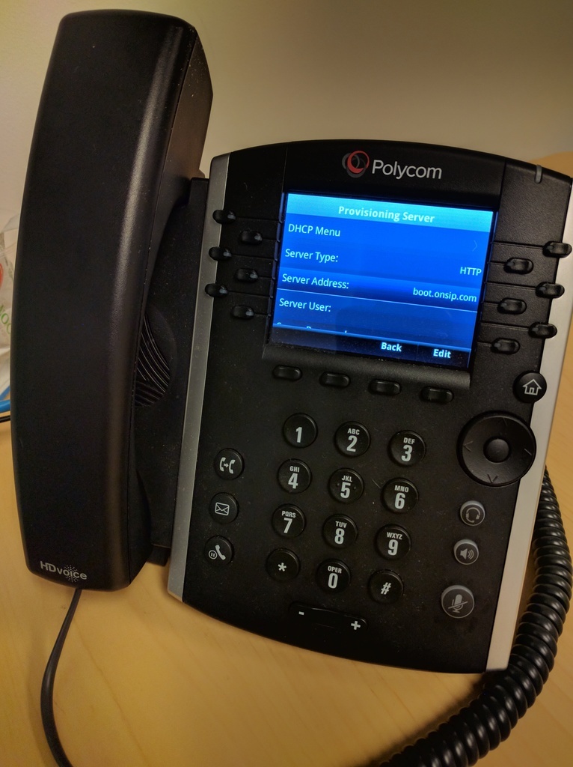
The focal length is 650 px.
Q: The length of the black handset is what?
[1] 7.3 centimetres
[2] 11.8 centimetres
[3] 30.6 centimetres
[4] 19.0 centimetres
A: 4
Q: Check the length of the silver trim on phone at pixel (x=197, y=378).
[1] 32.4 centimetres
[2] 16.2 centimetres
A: 2
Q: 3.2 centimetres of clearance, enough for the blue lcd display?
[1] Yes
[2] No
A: 2
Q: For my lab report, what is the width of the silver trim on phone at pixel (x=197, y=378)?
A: 0.6 centimetres
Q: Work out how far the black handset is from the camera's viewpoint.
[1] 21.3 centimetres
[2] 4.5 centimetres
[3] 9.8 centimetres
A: 1
